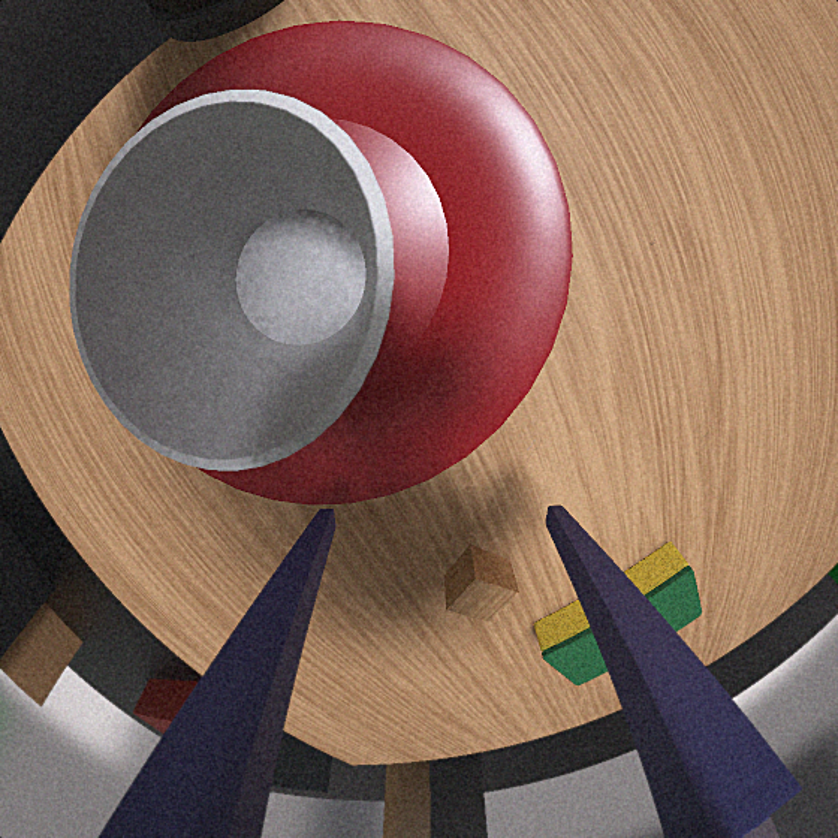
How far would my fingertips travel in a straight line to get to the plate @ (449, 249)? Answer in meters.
0.099m
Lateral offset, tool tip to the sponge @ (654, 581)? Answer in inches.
right 5.4in
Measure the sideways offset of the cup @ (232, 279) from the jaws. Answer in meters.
left 0.083m
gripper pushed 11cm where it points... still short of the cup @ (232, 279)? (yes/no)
no
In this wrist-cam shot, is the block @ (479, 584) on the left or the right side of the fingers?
right
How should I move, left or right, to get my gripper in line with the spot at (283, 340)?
left
